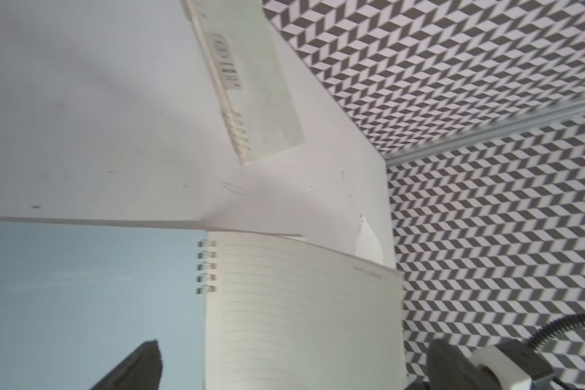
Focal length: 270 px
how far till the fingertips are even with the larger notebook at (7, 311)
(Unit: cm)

5

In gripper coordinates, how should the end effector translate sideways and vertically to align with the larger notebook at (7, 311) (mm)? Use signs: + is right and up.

[-153, -43]

